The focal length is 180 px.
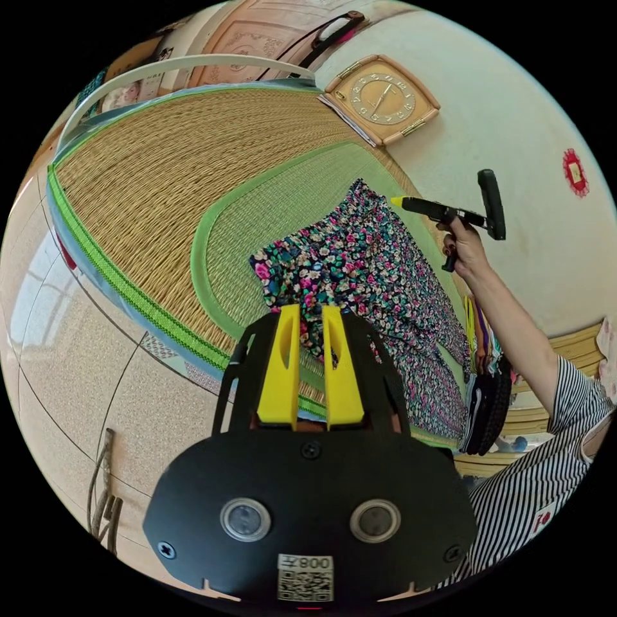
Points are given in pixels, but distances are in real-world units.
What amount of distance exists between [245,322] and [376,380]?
115mm

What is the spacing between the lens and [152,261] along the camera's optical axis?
0.110m

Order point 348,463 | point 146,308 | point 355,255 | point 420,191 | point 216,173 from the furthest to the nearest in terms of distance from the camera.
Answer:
point 420,191, point 355,255, point 216,173, point 146,308, point 348,463

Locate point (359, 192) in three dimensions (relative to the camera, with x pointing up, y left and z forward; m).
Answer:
(0.225, -0.092, 0.287)

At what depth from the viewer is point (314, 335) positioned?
7.02 inches

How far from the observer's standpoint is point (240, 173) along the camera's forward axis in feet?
0.551

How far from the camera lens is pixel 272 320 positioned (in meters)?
0.106

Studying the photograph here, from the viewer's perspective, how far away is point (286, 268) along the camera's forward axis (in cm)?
16.5

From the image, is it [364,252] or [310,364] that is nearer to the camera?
[310,364]

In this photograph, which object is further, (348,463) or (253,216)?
(253,216)

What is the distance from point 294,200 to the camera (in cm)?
20.5

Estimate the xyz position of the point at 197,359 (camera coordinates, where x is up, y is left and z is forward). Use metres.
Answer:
(-0.037, 0.092, 0.129)

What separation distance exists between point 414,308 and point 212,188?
1.139ft

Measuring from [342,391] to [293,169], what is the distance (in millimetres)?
284

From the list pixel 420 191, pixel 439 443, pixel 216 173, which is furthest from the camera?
pixel 420 191

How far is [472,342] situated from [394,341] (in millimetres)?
808

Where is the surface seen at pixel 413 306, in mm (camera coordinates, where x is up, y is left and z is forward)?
(13, -185, 294)

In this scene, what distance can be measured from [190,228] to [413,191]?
2.712ft

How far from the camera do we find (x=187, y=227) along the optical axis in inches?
5.09

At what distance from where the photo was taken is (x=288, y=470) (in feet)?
0.135

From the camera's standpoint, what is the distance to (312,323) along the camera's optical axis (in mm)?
177

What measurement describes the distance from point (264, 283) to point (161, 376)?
60.8 cm

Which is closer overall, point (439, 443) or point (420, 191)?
point (439, 443)
